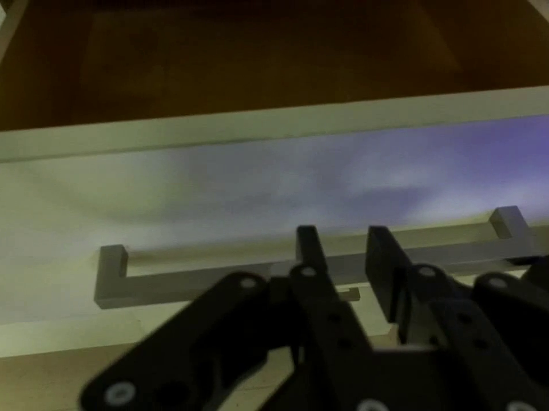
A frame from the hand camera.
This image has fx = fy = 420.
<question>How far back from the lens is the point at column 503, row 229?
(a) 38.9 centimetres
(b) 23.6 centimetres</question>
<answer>(b) 23.6 centimetres</answer>
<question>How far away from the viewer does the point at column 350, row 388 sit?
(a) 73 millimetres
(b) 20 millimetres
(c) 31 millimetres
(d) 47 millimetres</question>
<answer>(a) 73 millimetres</answer>
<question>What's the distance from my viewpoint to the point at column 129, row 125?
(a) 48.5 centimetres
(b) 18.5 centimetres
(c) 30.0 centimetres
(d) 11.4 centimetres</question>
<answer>(b) 18.5 centimetres</answer>
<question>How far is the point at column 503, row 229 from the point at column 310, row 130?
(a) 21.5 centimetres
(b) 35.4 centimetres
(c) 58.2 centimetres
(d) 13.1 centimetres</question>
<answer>(d) 13.1 centimetres</answer>
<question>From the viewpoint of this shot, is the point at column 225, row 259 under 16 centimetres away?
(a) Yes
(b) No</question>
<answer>(b) No</answer>
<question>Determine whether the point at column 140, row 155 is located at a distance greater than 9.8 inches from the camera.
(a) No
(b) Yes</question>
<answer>(a) No</answer>
